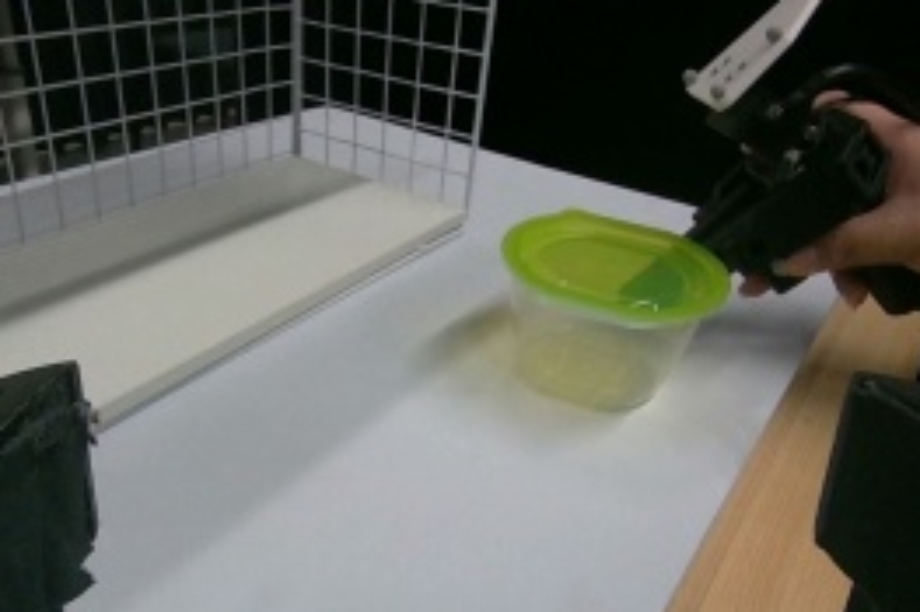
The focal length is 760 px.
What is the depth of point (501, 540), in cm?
28.2
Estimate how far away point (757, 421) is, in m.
0.36
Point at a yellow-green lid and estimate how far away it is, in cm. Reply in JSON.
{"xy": [624, 271], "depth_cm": 37.2}
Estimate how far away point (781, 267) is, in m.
0.37
